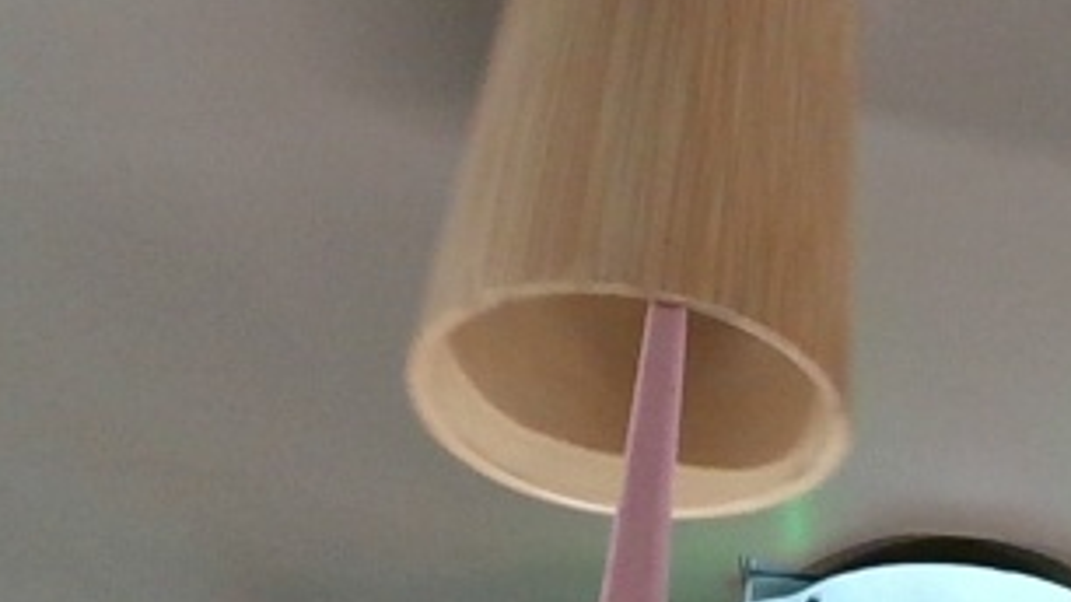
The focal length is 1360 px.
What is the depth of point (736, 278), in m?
0.227
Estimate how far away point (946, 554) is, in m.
0.563
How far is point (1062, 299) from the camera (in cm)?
42.0
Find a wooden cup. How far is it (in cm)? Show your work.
Location: (663, 124)
Edges: (462, 170), (847, 175)
Span in pixels = √((847 − 462)² + (175 − 170)²) = 385 px
Physical span ≈ 7.3 cm
Depth = focal length × physical span / span in pixels = 1360 × 7.3 / 385 = 25.8 cm
